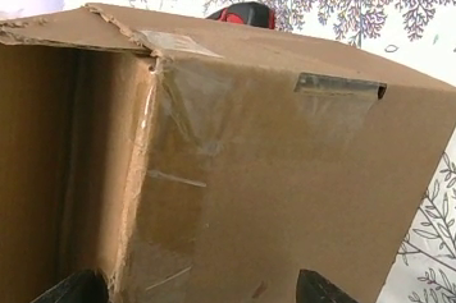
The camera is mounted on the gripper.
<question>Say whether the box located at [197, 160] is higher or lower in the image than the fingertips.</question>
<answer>higher</answer>
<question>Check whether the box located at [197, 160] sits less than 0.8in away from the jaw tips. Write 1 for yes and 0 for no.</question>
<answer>0</answer>
